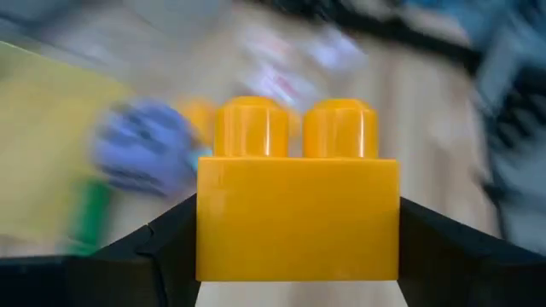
<question>I need to know whether the yellow two-stud block at <299, 213> is less than 5.8 centimeters from the hand's fingertips. Return a boolean.</question>
<answer>true</answer>
